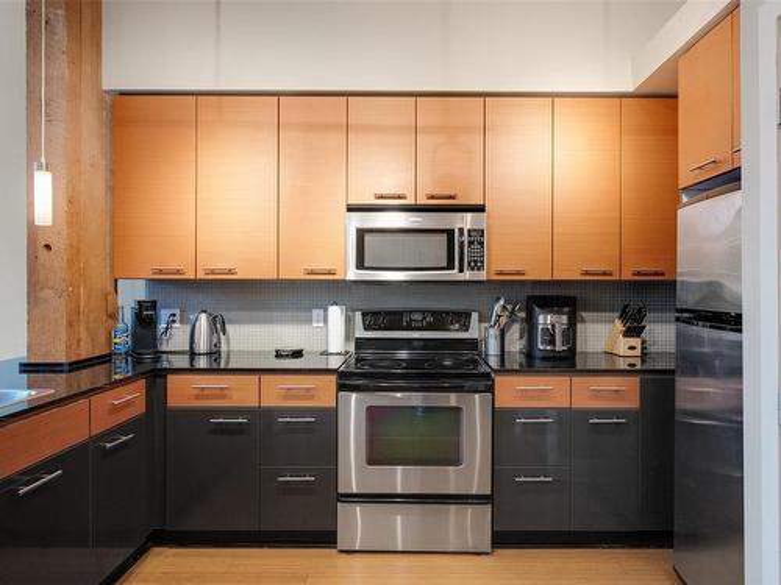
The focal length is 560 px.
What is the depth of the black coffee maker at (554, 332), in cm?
311.5
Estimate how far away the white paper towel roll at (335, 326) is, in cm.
321.9
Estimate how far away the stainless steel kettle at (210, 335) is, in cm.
318.0
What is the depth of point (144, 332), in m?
3.115
